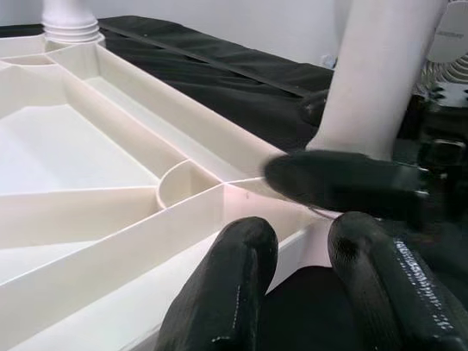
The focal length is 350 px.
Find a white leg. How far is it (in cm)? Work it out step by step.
Pixel: (388, 36)
Opposite edges: (338, 62), (413, 85)
Size in pixels = √((413 - 338)² + (85 - 62)²) = 78 px
True size ≈ 3.6 cm
Depth = focal length · true size / size in pixels = 350 · 3.6 / 78 = 16.2 cm
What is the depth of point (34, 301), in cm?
13.9
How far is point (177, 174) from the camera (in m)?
0.204
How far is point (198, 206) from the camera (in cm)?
18.1
